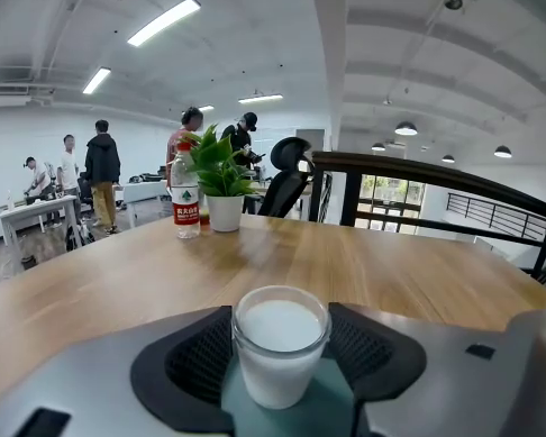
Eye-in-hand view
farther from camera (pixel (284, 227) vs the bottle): pixel (284, 227)
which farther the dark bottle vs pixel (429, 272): not found
